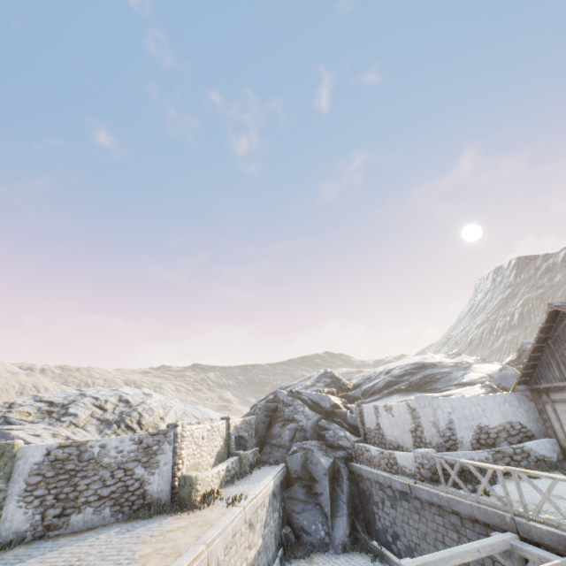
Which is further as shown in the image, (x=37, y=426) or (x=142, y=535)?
(x=37, y=426)

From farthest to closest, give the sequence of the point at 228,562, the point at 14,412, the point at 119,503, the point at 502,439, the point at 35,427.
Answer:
1. the point at 14,412
2. the point at 35,427
3. the point at 502,439
4. the point at 119,503
5. the point at 228,562

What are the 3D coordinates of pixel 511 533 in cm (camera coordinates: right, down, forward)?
(584, 640, 723)

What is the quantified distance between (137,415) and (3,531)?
9.72 meters

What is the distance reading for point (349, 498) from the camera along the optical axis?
15391 millimetres

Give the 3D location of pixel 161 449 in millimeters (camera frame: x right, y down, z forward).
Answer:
(-5311, 7280, 12359)

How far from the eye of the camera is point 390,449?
14.9 metres

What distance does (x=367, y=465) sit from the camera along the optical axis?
50.3 ft

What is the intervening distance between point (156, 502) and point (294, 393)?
498 inches

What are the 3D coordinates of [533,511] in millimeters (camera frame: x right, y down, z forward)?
(6378, 5816, 7199)

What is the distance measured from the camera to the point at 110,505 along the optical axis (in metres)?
11.0

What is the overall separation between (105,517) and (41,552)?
7.32 ft

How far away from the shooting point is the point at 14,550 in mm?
9180

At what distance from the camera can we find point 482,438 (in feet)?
39.9

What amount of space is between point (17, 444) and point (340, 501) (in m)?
14.9

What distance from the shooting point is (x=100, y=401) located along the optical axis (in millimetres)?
20391

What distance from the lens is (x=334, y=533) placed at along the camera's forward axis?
558 inches

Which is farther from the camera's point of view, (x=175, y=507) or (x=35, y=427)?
(x=35, y=427)

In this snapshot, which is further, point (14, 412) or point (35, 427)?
point (14, 412)

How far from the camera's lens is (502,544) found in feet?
22.8

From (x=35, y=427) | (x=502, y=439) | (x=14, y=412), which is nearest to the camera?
(x=502, y=439)

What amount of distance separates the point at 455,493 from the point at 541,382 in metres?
6.53

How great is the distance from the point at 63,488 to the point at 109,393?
1334 cm
